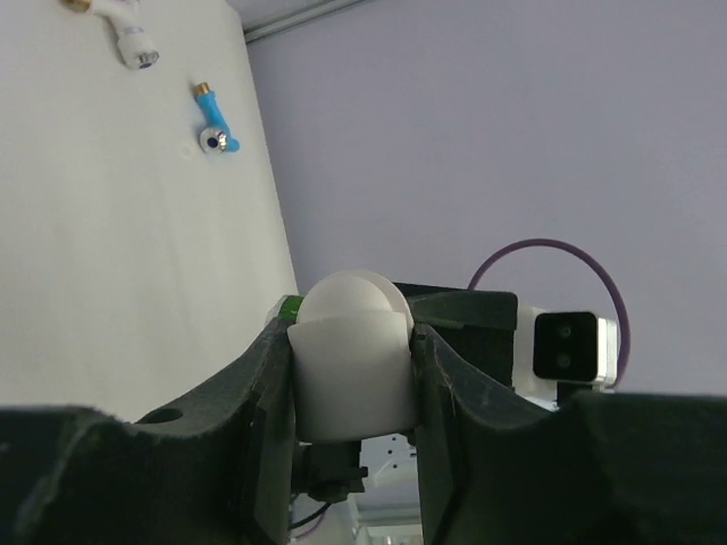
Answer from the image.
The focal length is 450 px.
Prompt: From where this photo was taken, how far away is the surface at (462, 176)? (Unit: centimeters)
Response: 82.9 centimeters

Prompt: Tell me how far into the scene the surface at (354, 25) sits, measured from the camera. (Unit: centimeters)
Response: 85.5 centimeters

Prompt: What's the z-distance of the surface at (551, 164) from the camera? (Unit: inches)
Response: 31.2 inches

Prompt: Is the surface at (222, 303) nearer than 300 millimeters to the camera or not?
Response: No

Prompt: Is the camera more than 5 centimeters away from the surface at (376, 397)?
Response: Yes

